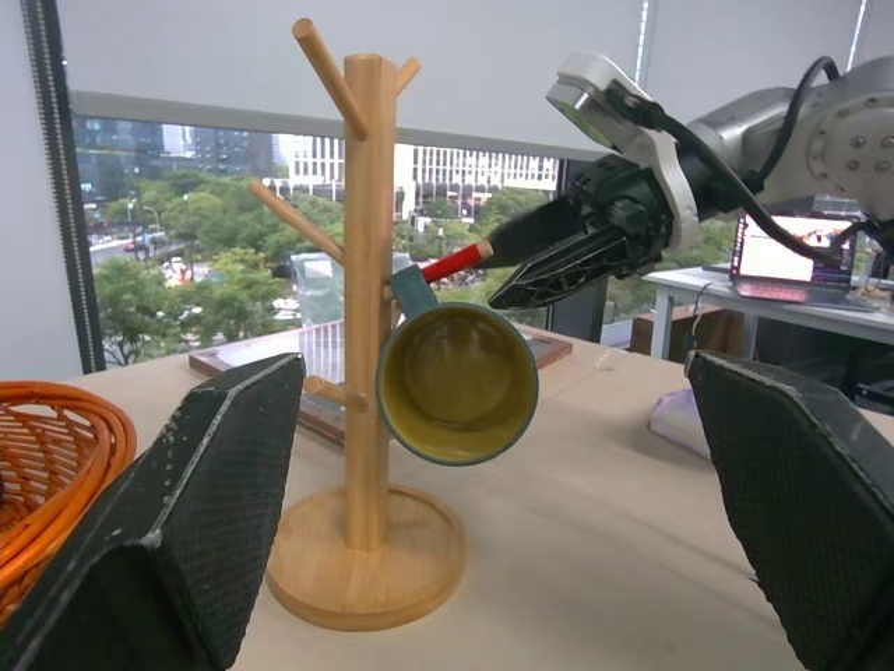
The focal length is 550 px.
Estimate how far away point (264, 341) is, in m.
0.673
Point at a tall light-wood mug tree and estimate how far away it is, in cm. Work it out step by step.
Pixel: (368, 350)
Edges: (363, 631), (391, 61)
Size in the image = sqrt((391 - 363)**2 + (631 - 61)**2) = 571 px
Actual size ~ 28.2 cm
Distance from the camera = focal length * actual size / size in the image = 550 * 28.2 / 571 = 27.2 cm
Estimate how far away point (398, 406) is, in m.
0.279
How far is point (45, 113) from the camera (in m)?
0.642
